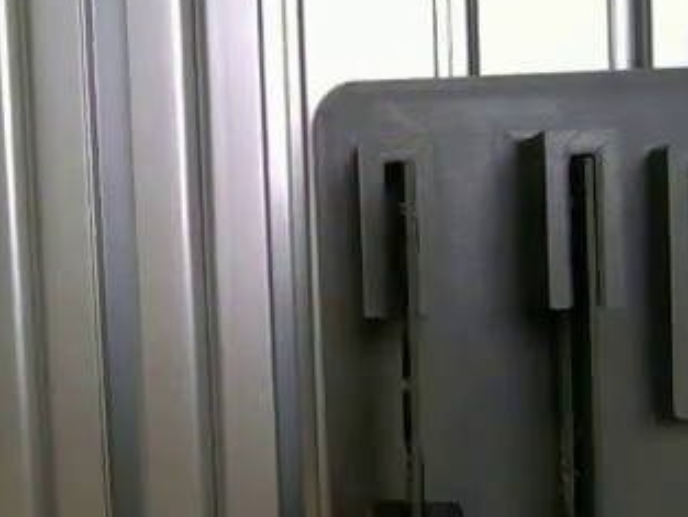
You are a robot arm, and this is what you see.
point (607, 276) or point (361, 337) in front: point (607, 276)
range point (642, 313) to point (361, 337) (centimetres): 6.2
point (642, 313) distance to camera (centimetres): 18.9
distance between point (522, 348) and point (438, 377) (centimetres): 1.9
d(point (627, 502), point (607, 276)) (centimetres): 5.7
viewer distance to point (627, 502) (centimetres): 19.0
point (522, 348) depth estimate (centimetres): 19.0
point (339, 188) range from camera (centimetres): 19.2
